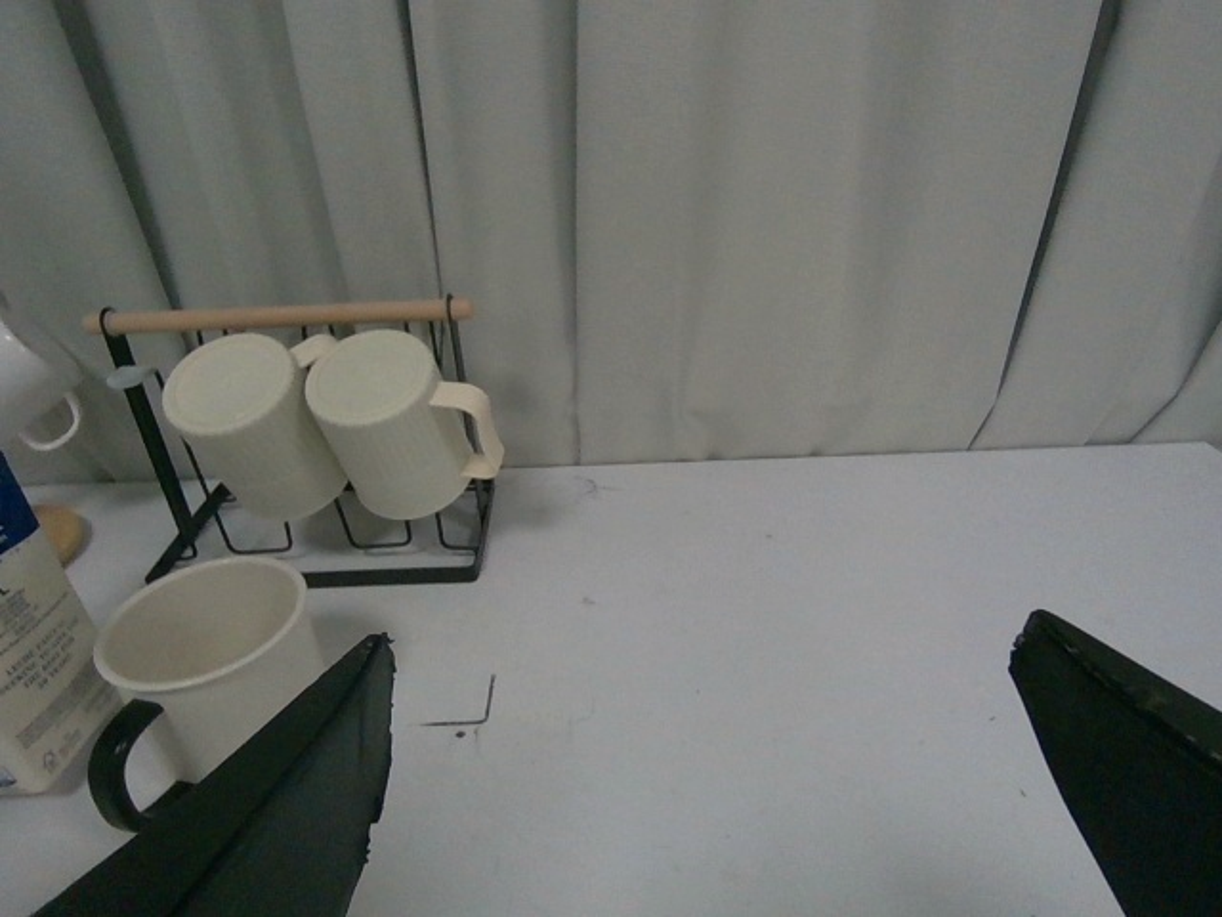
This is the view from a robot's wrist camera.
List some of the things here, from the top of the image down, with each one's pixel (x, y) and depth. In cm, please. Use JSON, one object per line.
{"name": "gray curtain", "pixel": [674, 230], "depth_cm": 51.4}
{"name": "white mug", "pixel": [31, 383], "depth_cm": 48.8}
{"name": "white mug", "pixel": [237, 400], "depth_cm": 42.0}
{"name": "white mug", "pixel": [409, 440], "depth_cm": 43.4}
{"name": "black metal dish rack", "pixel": [451, 547], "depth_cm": 53.5}
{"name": "white mug", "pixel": [226, 644], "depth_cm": 40.8}
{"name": "white blue carton", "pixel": [54, 700], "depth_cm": 35.2}
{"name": "white mug black handle", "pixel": [107, 765], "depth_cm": 31.4}

